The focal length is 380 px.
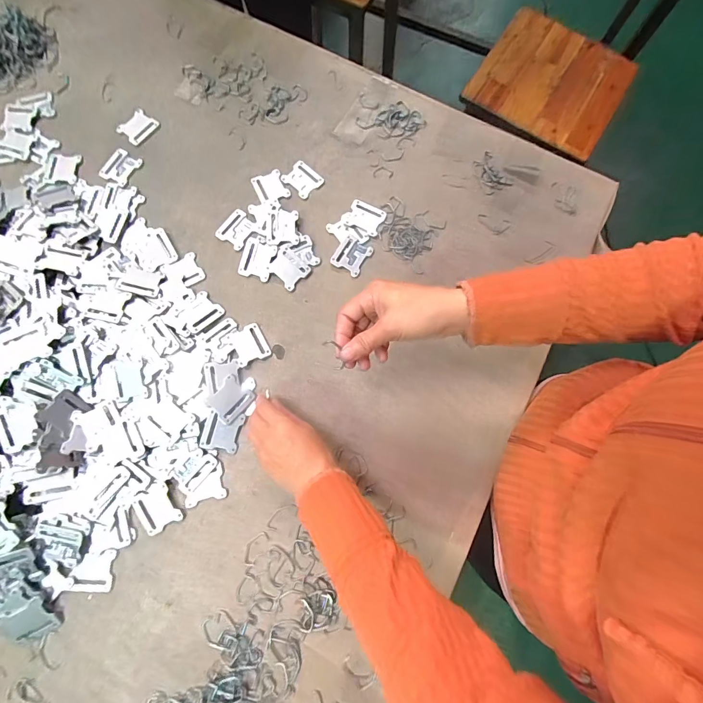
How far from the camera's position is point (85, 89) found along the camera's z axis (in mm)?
578

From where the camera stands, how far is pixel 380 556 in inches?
12.08

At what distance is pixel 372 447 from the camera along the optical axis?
47.0 cm

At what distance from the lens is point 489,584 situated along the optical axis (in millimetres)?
561

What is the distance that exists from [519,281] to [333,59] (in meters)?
0.526

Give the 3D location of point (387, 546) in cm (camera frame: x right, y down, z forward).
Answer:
(3.0, 16.5, 31.6)

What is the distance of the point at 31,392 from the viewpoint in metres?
0.443

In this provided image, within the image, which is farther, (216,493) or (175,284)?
(175,284)

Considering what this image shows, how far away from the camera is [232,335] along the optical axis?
1.614ft

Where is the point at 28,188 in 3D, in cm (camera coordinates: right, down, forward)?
(-46.0, -23.2, 53.4)

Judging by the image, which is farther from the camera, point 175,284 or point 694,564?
point 175,284

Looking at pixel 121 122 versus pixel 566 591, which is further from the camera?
pixel 121 122

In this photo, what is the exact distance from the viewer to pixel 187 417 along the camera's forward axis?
45.6 cm

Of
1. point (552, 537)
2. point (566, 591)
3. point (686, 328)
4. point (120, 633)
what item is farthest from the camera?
point (120, 633)

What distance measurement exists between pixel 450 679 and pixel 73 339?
20.03 inches

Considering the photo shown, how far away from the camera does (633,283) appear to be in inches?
11.66

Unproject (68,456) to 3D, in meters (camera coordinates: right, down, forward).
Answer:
(-0.330, 0.123, 0.438)

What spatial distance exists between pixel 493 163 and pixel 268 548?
2.026 feet

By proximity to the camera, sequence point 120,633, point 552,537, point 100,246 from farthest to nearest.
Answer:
point 100,246, point 120,633, point 552,537

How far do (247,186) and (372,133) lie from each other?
21.0 cm

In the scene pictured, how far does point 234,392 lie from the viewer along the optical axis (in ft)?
1.545

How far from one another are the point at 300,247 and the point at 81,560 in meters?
0.460

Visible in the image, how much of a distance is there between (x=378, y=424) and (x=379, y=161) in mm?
390
